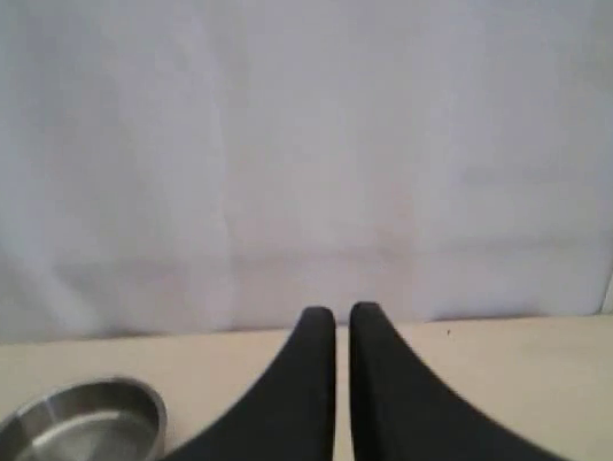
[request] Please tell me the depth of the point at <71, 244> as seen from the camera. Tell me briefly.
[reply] Close to 28 inches.
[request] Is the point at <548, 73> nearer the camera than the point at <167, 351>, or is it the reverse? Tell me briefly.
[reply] Should be the point at <548, 73>.
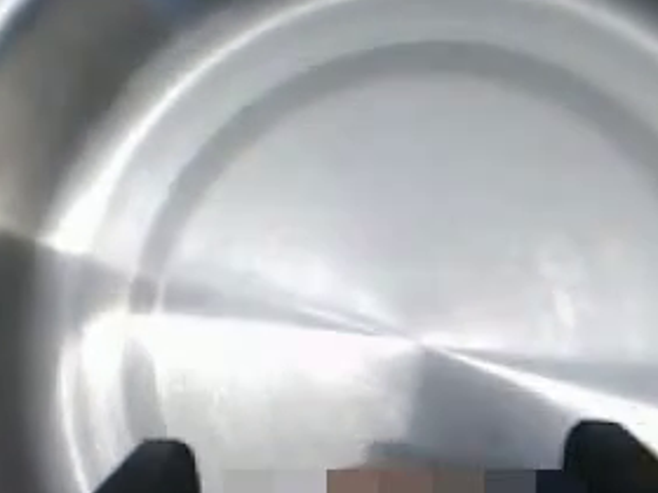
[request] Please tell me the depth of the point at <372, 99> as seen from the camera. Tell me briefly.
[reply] Close to 9 inches.
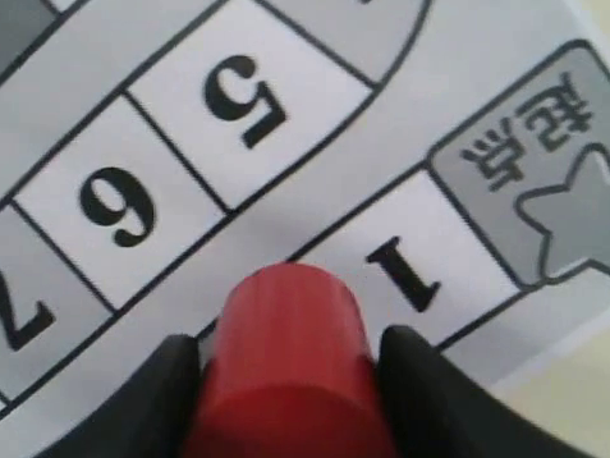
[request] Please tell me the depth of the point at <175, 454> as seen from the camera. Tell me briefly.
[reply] Close to 4 inches.
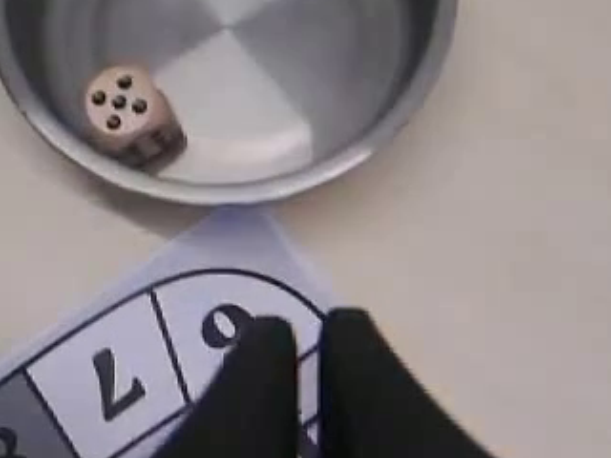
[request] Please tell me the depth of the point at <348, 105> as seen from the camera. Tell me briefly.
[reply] Close to 15 inches.
